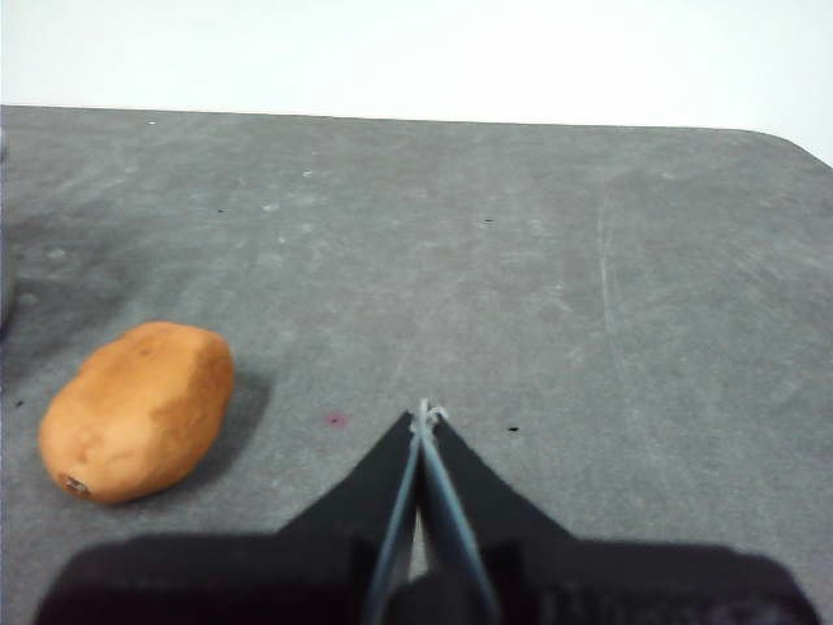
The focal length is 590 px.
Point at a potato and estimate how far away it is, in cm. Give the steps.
Pixel: (134, 422)
Endpoints: (85, 363), (197, 461)
Apparent size = √((197 − 85)² + (461 − 363)²) = 149 px
Actual size ≈ 6.2 cm
Depth = focal length × actual size / apparent size = 590 × 6.2 / 149 = 24.6 cm
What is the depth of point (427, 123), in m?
0.719
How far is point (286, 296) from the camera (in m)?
0.391
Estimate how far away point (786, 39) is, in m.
0.650
